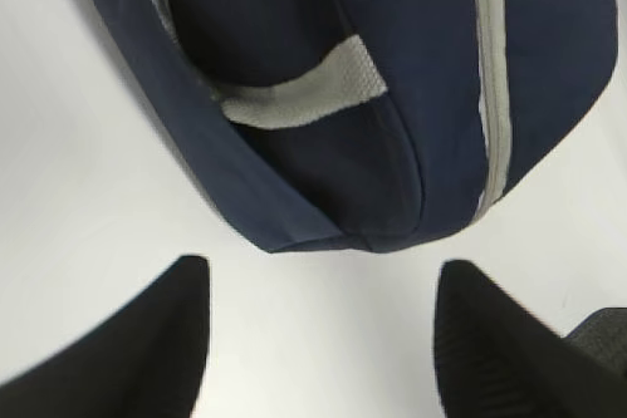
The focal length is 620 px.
What is the remaining forward travel for the fingers to reach the carry strap at (295, 99)? Round it. Don't use digits.
Five inches.

Does the carry strap at (295, 99) lie left or right of the jaws?
Left.

